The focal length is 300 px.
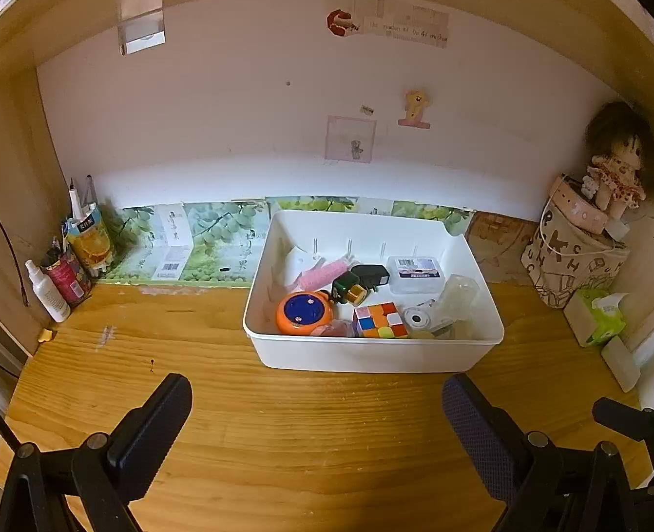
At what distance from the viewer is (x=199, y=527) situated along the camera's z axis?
0.201 m

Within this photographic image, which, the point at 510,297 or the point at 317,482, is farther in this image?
the point at 510,297

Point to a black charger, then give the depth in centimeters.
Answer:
(369, 276), 45.7 centimeters

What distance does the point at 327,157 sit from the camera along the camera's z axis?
43.6 cm

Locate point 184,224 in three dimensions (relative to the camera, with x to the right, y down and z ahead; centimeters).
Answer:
(-26.0, -8.1, 50.4)

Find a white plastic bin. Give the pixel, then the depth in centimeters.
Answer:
[376,354], 32.1 centimeters

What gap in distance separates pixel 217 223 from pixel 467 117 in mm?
456

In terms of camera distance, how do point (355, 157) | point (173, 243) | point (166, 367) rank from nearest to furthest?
point (166, 367)
point (355, 157)
point (173, 243)

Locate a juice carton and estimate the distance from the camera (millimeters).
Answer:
(86, 240), 406 millimeters

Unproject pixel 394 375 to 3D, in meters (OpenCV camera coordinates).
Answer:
(0.088, 0.139, 0.361)

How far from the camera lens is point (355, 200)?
1.598ft

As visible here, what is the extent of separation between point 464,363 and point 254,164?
416 mm

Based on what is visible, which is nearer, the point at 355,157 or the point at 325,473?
the point at 325,473

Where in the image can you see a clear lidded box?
(412, 272)

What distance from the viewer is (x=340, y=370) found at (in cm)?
35.3

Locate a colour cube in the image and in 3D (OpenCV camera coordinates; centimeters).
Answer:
(381, 321), at (6.7, 6.7, 35.6)

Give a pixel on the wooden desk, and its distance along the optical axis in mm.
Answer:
(264, 432), 296 mm

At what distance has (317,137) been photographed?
41.4 cm

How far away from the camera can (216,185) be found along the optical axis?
0.458m

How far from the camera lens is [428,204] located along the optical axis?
487mm

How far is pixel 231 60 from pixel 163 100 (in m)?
0.122

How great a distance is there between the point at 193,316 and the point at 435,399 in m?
0.363

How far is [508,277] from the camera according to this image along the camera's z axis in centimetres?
51.3
